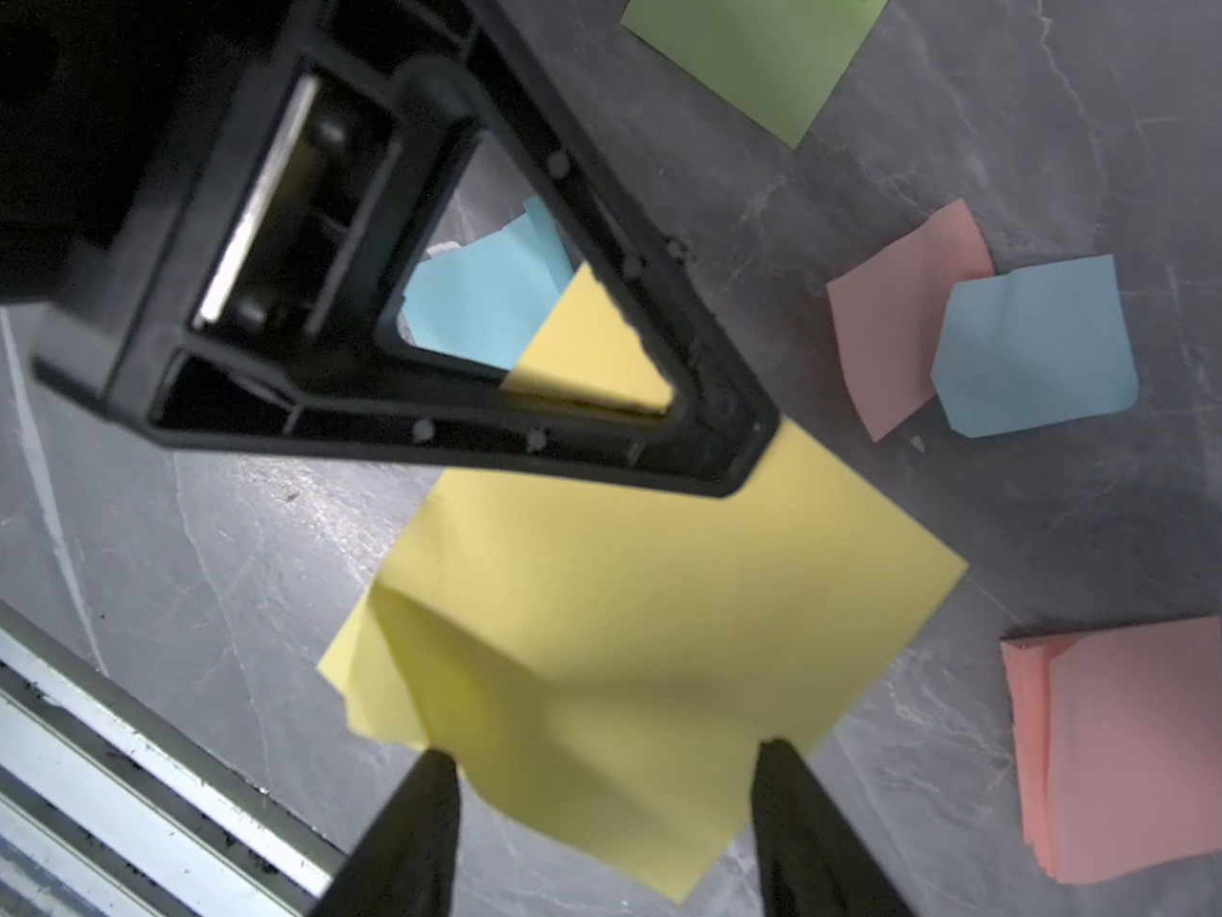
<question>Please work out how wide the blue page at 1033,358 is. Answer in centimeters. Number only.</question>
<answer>6.6</answer>
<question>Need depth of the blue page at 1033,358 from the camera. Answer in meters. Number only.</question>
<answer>0.220</answer>
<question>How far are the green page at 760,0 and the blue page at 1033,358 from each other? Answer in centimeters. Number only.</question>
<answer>14.8</answer>
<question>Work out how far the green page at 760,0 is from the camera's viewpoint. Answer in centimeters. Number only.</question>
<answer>22.2</answer>
